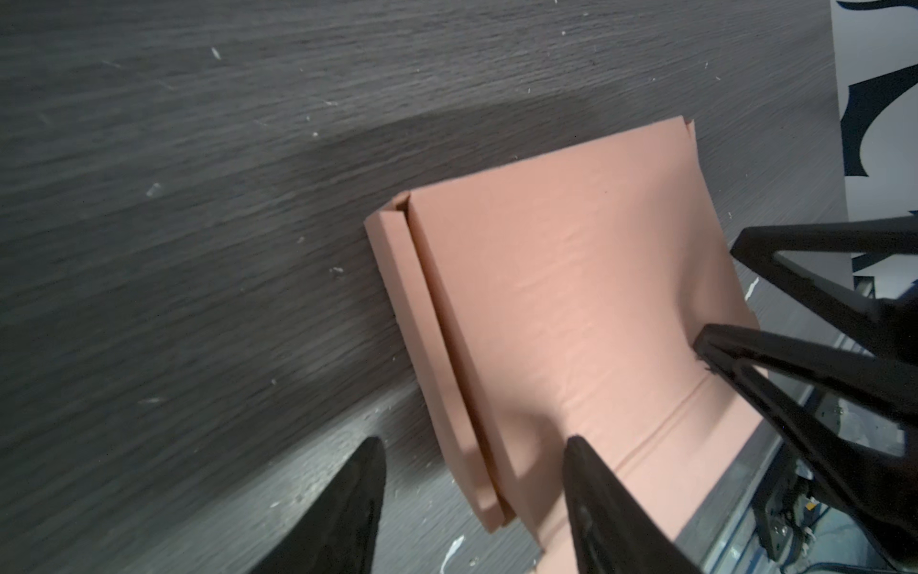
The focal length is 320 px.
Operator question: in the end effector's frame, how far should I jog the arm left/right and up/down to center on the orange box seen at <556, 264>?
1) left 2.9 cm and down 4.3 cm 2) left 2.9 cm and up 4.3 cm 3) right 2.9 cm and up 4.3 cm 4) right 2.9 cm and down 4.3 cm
3

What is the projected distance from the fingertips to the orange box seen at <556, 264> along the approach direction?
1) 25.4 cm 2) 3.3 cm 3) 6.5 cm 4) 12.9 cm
2

